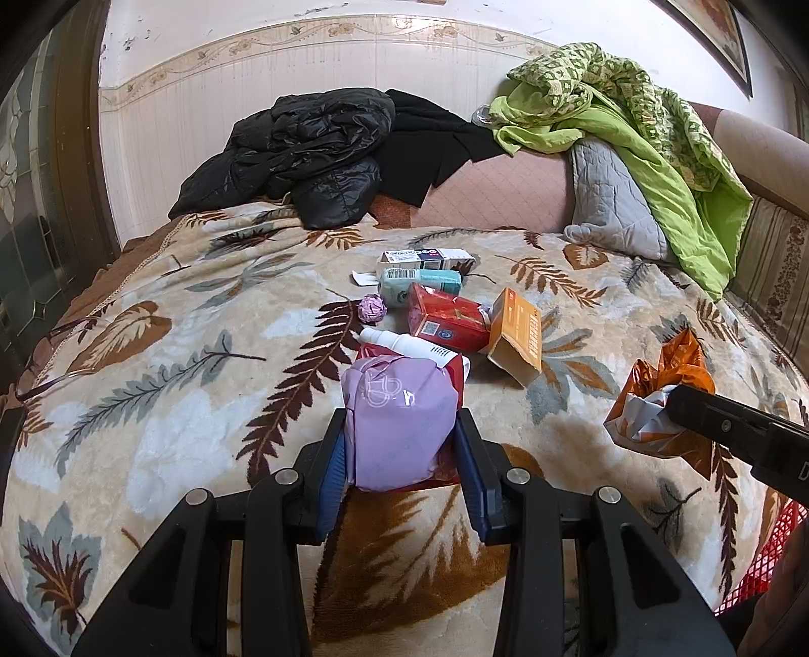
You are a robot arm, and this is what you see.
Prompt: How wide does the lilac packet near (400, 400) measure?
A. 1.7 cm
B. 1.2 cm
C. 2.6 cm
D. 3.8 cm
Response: D

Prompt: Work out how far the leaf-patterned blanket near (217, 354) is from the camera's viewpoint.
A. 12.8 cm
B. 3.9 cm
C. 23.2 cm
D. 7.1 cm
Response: C

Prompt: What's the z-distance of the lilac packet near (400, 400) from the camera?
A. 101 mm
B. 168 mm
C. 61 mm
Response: A

